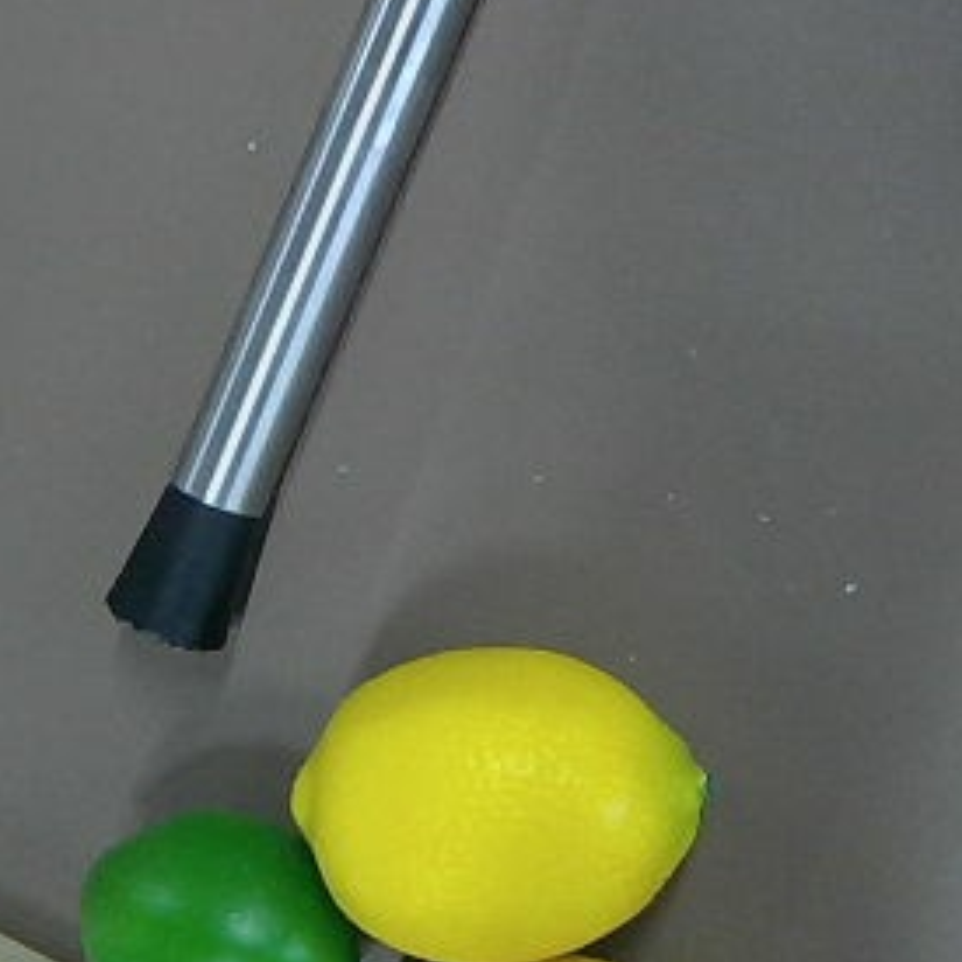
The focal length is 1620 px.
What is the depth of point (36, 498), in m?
0.434
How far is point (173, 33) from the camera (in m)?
0.434
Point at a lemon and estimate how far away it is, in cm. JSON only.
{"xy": [498, 806], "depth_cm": 33.7}
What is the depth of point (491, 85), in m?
0.408
